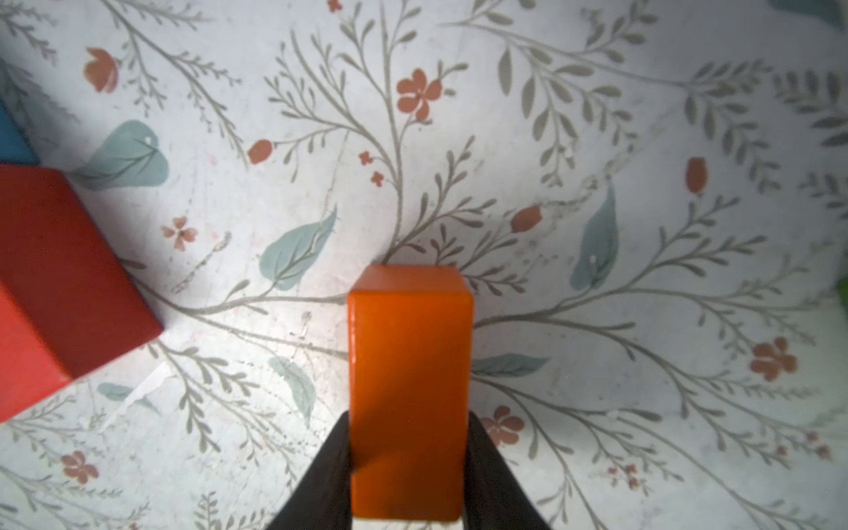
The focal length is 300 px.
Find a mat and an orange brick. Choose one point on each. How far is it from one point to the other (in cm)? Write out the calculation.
Mat: at (595, 138), depth: about 8.8 cm
Orange brick: at (408, 348), depth: about 7.1 cm
Offset across the image: about 7.7 cm
Depth offset = 8.8 - 7.1 = 1.7 cm
Total distance = sqrt(offset across the image^2 + depth offset^2) = sqrt(7.7^2 + 1.7^2) = 7.9 cm
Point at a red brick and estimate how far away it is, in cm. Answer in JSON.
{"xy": [58, 293], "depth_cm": 8.3}
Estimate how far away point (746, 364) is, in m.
0.10
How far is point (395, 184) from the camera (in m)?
0.09
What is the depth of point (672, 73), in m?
0.09
